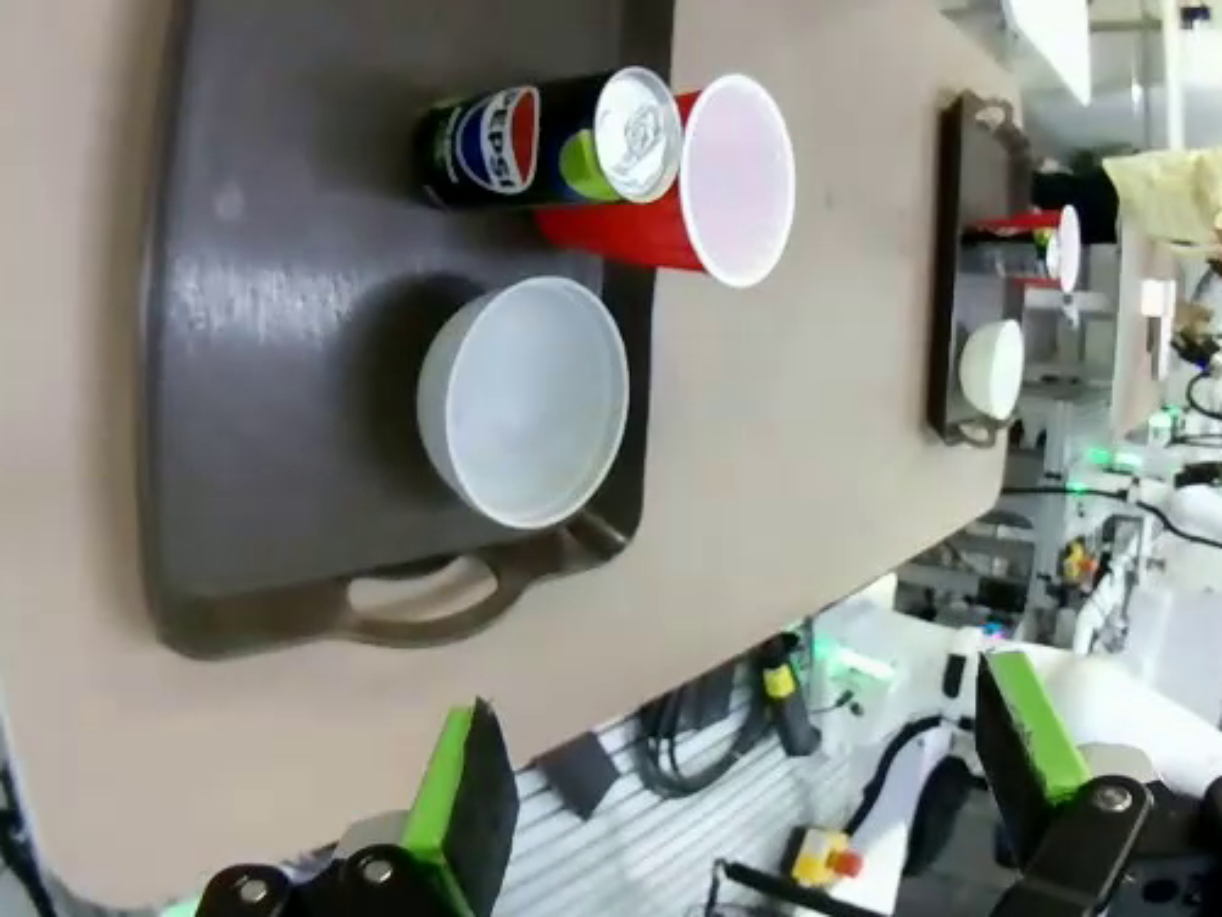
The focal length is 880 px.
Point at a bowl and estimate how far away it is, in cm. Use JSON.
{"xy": [525, 391], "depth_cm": 43.7}
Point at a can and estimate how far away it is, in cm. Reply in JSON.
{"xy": [574, 140], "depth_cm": 31.9}
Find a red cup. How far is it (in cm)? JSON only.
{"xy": [728, 213], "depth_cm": 42.9}
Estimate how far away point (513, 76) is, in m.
0.435
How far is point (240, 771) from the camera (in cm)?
32.8
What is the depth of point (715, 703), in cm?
89.3
